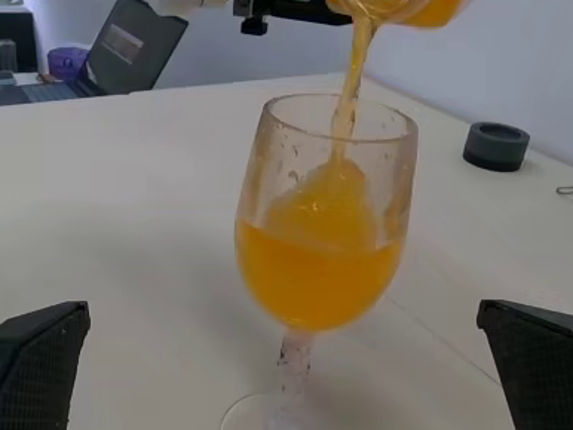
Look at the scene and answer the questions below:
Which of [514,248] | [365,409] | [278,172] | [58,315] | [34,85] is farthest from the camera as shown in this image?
[34,85]

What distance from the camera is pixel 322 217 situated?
224 millimetres

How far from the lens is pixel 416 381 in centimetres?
35.3

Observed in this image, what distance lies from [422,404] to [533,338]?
0.265m

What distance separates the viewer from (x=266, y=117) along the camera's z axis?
0.226 meters

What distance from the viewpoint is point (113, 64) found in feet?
3.983

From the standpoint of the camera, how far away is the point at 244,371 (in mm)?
342

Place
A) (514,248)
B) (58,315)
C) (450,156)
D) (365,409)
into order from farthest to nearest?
(450,156), (514,248), (365,409), (58,315)

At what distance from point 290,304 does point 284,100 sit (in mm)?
83

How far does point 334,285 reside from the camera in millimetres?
235

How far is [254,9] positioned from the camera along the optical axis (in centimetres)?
26.8

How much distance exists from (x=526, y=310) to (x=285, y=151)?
137 mm

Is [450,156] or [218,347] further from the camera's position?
[450,156]

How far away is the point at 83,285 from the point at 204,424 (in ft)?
0.503

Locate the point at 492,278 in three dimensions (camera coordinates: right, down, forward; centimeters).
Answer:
(16.0, 5.0, 47.5)

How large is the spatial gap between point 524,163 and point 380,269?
53.3 centimetres

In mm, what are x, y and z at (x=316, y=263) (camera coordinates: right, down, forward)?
(11, 19, 230)

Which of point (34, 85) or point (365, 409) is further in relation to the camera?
point (34, 85)

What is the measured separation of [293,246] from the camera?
229 mm

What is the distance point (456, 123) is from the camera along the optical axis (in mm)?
823

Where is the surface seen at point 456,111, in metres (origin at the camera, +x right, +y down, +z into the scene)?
(0.229, -0.139, 0.840)

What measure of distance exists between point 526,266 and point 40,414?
48.2 cm
